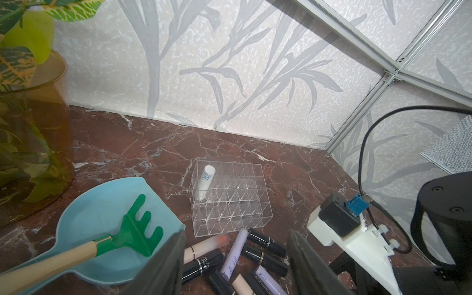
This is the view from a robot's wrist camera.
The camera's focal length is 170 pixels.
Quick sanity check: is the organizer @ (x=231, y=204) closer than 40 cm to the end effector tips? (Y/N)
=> Y
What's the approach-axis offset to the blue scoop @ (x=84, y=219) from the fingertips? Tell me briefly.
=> The blue scoop @ (x=84, y=219) is 9.9 cm ahead.
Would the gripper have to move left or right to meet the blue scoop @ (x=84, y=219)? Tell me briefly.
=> Left.
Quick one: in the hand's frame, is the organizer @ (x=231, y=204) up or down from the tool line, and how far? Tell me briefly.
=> Go 15.8 cm down.
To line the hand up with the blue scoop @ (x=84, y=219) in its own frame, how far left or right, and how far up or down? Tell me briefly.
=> Go 20.9 cm left and 10.0 cm down.
